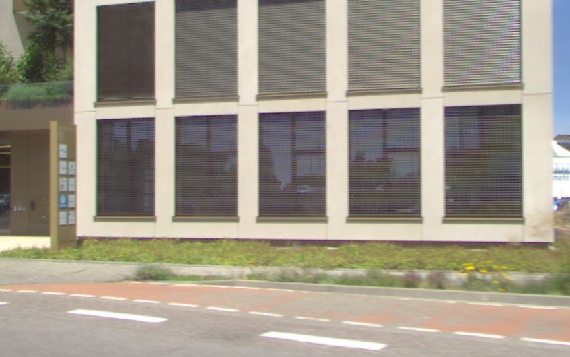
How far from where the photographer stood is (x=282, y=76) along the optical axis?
19815mm

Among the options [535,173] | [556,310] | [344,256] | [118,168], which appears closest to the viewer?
[556,310]

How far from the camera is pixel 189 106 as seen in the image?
66.7ft

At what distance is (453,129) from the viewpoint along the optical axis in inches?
737

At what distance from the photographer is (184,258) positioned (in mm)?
15769

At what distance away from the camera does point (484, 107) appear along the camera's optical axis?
1851cm

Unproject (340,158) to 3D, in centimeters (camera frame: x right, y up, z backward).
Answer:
(161, 55, -1916)

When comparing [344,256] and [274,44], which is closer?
[344,256]

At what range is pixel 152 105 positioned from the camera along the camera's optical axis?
67.6 ft

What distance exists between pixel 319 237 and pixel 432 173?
366 cm

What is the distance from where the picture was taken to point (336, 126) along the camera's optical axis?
63.1ft

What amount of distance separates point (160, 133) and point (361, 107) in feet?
20.5

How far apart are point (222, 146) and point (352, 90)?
14.2ft

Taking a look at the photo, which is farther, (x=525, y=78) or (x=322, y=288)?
(x=525, y=78)

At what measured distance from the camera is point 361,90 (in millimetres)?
19018

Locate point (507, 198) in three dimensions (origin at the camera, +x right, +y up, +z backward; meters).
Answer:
(6.10, -0.52, -18.21)

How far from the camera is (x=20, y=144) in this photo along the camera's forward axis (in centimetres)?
2639

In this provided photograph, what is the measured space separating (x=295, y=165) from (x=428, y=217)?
162 inches

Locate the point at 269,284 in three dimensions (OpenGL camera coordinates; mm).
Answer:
(-270, -1811, -11731)

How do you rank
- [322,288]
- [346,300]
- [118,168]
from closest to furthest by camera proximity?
[346,300] → [322,288] → [118,168]

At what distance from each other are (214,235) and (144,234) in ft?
7.71

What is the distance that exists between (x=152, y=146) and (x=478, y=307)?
14.2m

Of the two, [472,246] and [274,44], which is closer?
[472,246]
